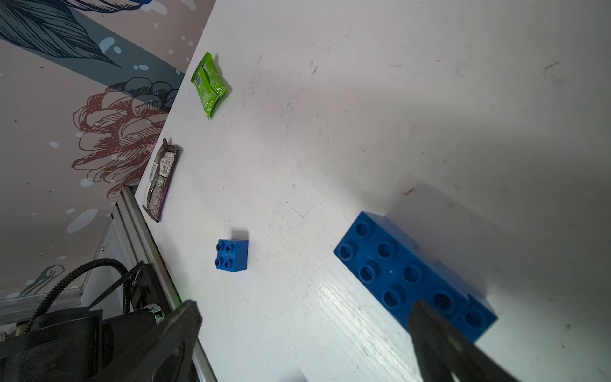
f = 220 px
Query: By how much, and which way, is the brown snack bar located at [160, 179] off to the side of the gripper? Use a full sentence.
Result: To line the gripper up with the brown snack bar located at [160, 179], it needs to move 24.6 cm to the left.
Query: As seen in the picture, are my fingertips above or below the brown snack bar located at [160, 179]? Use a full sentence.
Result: In the picture, the fingertips are below the brown snack bar located at [160, 179].
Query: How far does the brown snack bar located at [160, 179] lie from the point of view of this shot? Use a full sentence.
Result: In this image, the depth of the brown snack bar located at [160, 179] is roughly 36.4 cm.
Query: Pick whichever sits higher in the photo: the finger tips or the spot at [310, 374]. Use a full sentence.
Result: In the photo, the finger tips appear higher than the spot at [310, 374].
